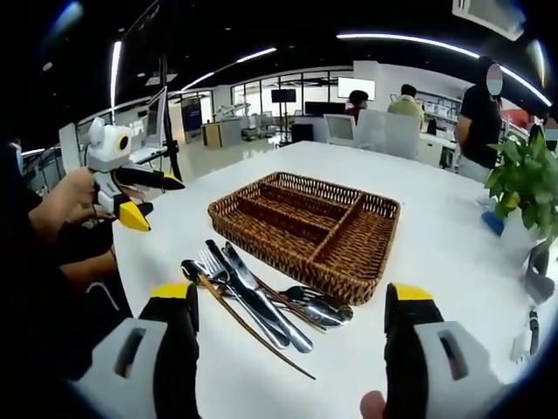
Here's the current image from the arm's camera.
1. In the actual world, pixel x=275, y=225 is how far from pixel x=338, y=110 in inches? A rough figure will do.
172 inches
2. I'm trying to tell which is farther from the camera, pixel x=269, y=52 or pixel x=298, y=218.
Looks like pixel x=269, y=52.
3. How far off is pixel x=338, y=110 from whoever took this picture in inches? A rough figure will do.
It's 153 inches away.
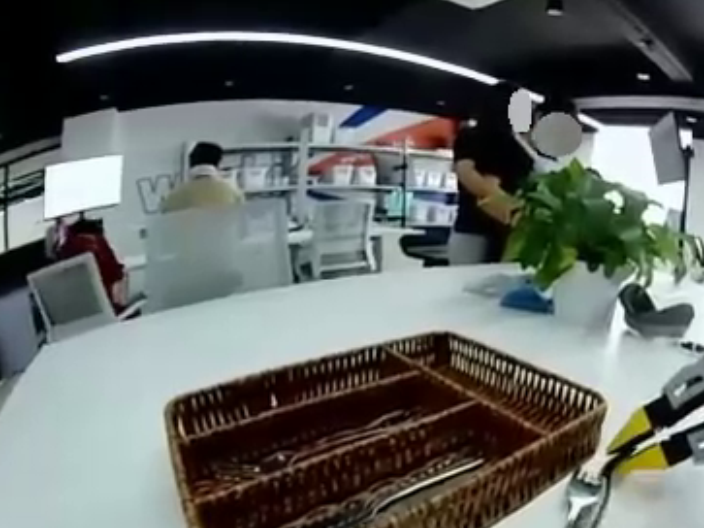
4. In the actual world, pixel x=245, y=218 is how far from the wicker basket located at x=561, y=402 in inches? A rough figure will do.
43 inches
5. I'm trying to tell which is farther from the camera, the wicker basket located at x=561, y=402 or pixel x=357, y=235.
Looks like pixel x=357, y=235.
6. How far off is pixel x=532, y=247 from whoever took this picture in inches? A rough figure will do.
It's 30 inches away.
